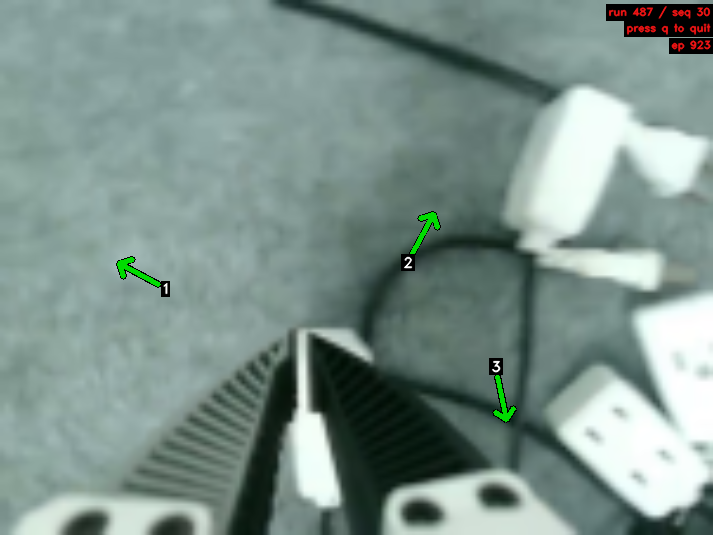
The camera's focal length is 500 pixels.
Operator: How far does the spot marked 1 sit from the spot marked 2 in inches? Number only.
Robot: 4.5
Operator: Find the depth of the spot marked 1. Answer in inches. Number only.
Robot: 6.9
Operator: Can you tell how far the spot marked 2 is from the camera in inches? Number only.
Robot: 7.5
